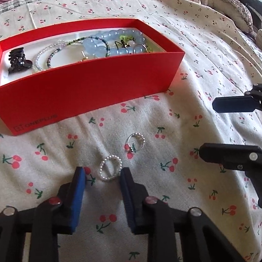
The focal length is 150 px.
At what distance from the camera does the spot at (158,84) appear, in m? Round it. 0.16 metres
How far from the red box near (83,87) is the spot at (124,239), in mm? 120 millimetres
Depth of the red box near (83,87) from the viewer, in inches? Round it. 4 inches
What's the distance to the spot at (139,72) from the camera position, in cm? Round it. 13 centimetres
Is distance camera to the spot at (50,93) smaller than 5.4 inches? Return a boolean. True
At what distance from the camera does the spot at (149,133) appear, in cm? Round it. 14 centimetres
